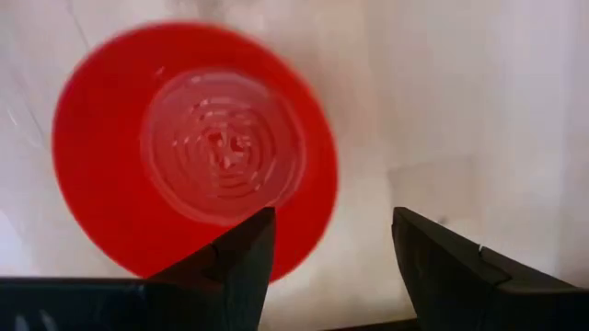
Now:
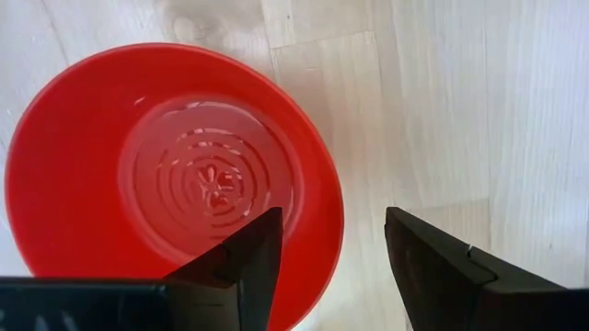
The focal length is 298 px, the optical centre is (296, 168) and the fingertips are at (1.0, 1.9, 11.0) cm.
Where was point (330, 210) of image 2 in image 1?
[328, 175]
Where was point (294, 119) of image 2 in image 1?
[300, 94]
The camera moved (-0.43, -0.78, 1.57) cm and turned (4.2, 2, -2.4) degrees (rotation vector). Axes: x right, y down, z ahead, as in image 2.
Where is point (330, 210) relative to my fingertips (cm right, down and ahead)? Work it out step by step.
Same point in image 1: (328, 175)
Lens distortion: small
With the camera's turn undone = (328, 175) rotated by (-4.2, -2, 2.4) degrees = (317, 198)
Shift in x = 317 - 330 = -13 px
Pixels from centre = 317 - 296 = 21 px
Depth = (focal length * move right - pixels from centre * move ahead) / shift = (298 * (-0.43) - 21 * 1.57) / (-13) = (-128.14 - 32.97) / (-13) = -161.11 / (-13) = 12.4 cm
Right of the camera = (x - centre x) * depth / focal length = (330 - 296) * 12.4 / 298 = 1.4 cm
Down from the camera = (y - centre y) * depth / focal length = (210 - 168) * 12.4 / 298 = 1.7 cm
From the fingertips = (right, down, depth) - fingertips = (1.4, 1.7, 12.4) - (1.0, 1.9, 11.0) = (0.4, -0.2, 1.4) cm
Would closing now pinch that exact spot? maybe
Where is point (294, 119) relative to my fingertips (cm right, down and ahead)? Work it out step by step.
Same point in image 1: (300, 94)
Lens distortion: small
With the camera's turn undone = (300, 94) rotated by (-4.2, -2, 2.4) degrees = (292, 117)
Shift in x = 292 - 294 = -2 px, too small to triangulate
Depth by eye ~ 13.0 cm
Right of the camera = (x - centre x) * depth / focal length = (294 - 296) * 13.0 / 298 = -0.1 cm
Down from the camera = (y - centre y) * depth / focal length = (119 - 168) * 13.0 / 298 = -2.1 cm
From the fingertips = (right, down, depth) - fingertips = (-0.1, -2.1, 13.0) - (1.0, 1.9, 11.0) = (-1.1, -4.0, 2.0) cm
Would closing now pinch that exact spot? no
